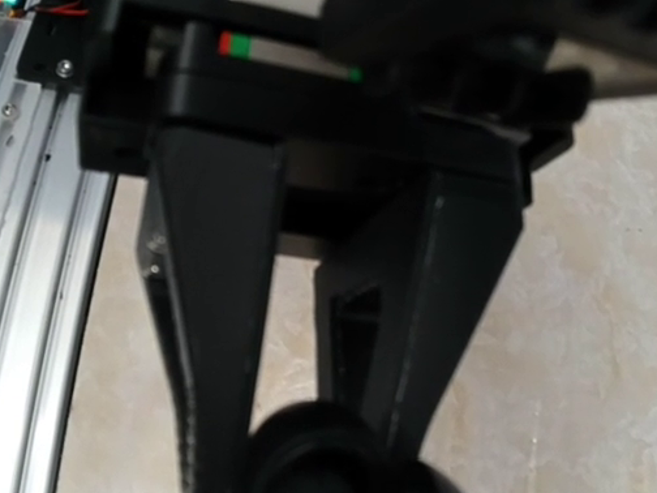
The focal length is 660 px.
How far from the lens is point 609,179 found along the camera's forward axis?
0.52 meters

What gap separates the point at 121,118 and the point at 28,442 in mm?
290

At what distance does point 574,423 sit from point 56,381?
332 mm

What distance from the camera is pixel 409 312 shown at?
4.52 inches

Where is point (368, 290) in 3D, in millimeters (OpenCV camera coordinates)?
(8, 9, 136)

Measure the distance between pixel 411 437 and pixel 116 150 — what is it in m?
0.08

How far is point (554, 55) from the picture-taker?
6.7 centimetres

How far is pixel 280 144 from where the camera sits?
0.354 feet

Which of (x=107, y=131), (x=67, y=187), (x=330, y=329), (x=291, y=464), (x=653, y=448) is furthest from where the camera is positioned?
(x=653, y=448)

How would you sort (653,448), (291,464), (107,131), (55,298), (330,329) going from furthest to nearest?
1. (653,448)
2. (55,298)
3. (330,329)
4. (107,131)
5. (291,464)

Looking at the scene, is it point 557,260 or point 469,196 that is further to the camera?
point 557,260

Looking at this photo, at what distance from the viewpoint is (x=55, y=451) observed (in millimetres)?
345

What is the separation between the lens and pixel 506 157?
12.3cm

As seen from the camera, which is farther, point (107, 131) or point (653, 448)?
point (653, 448)

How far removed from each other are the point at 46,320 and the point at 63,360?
0.03 m

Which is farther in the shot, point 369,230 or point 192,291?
point 369,230

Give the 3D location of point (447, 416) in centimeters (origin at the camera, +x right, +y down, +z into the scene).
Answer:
(7.5, 10.7, 41.1)

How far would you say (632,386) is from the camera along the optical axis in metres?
0.45

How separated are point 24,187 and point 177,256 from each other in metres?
0.34

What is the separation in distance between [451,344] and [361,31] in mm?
65

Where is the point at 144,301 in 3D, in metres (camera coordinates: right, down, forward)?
(-0.110, 0.033, 0.387)

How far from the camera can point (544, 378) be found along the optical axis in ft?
1.44

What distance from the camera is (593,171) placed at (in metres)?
0.51
